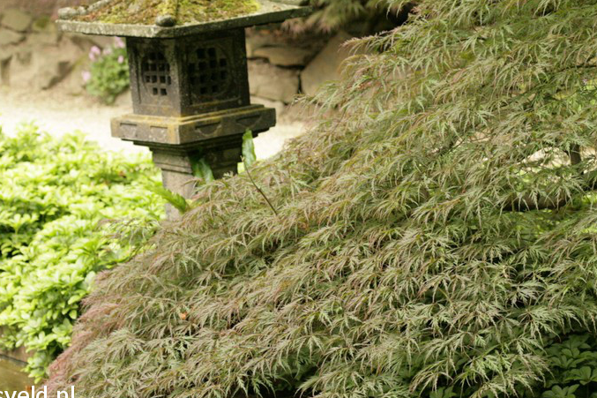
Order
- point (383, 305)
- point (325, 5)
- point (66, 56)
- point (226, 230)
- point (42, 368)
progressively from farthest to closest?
point (66, 56)
point (325, 5)
point (42, 368)
point (226, 230)
point (383, 305)

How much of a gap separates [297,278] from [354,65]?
0.87 meters

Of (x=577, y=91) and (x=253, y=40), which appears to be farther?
(x=253, y=40)

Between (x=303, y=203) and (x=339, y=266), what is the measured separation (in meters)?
0.32

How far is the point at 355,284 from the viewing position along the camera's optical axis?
3427mm

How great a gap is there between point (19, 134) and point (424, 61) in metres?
3.62

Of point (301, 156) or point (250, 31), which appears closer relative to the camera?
point (301, 156)

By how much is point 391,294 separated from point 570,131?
715mm

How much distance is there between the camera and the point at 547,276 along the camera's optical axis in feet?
11.4

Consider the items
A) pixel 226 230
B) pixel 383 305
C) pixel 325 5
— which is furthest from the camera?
pixel 325 5

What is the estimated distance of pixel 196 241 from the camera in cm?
396

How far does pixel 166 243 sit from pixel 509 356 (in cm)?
140

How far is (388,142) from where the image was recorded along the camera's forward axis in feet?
11.8

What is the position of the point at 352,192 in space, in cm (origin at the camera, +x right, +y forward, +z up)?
(17, 357, 2)

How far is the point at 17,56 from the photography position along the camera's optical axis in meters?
11.5

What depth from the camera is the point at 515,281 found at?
11.1 ft

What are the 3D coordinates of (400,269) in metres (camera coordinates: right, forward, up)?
(0.31, 3.35, -0.21)

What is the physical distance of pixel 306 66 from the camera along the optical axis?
989 cm

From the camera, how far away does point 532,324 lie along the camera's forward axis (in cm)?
322

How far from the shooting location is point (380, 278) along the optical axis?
339cm

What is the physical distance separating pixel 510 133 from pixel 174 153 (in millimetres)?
2146

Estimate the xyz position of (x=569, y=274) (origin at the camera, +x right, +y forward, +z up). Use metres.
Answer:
(0.80, 3.30, -0.22)
